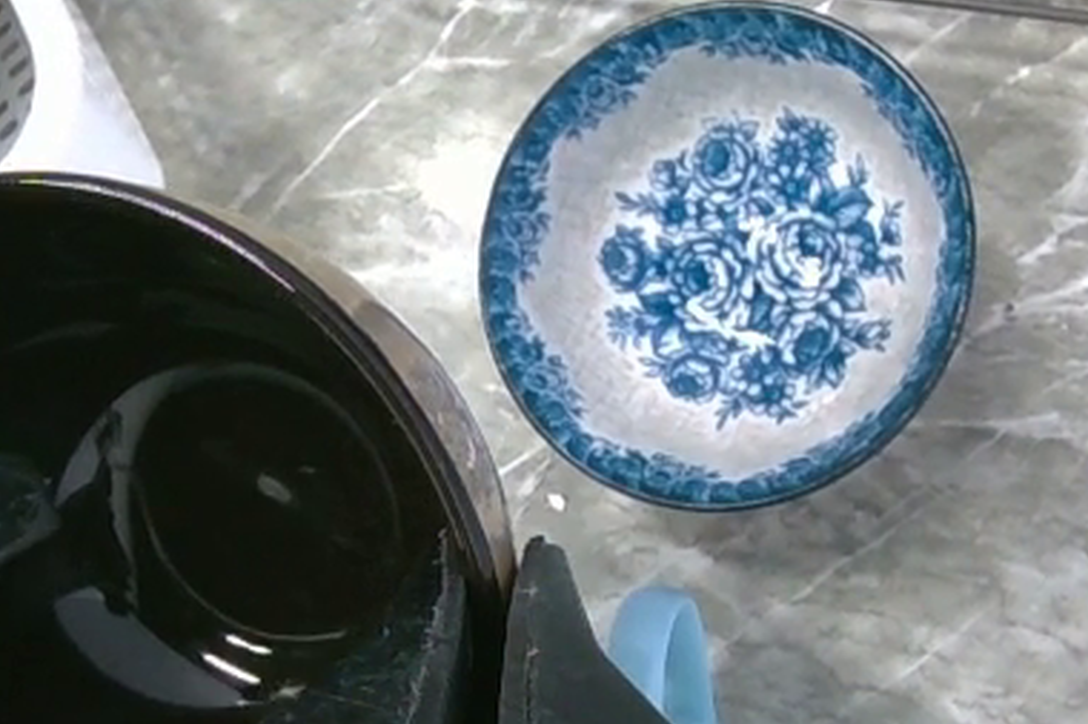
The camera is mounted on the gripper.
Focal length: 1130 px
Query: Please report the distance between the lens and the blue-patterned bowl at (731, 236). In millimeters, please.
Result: 308
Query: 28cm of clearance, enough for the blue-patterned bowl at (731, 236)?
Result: yes
